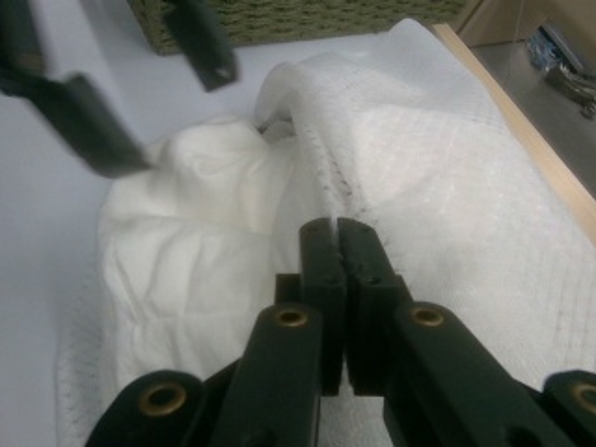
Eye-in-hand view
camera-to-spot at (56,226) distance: 0.24 m
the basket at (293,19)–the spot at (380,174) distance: 0.26 m
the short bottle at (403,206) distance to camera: Not visible
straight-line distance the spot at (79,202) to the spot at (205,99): 0.13 m
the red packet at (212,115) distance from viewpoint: Red packet not visible
